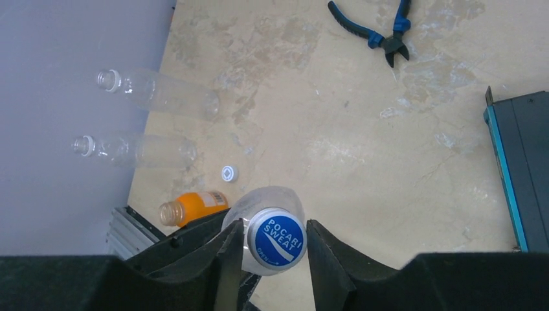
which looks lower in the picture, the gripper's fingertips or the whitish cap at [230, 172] The gripper's fingertips
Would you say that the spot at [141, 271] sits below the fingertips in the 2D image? Yes
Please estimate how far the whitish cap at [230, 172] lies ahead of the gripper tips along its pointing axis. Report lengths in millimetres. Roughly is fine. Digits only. 285
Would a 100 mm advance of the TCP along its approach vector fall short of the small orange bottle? Yes
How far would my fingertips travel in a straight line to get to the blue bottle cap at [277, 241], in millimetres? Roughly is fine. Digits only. 11
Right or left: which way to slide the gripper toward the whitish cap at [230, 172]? left
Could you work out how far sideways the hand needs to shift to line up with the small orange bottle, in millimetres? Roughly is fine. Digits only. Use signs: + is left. +135
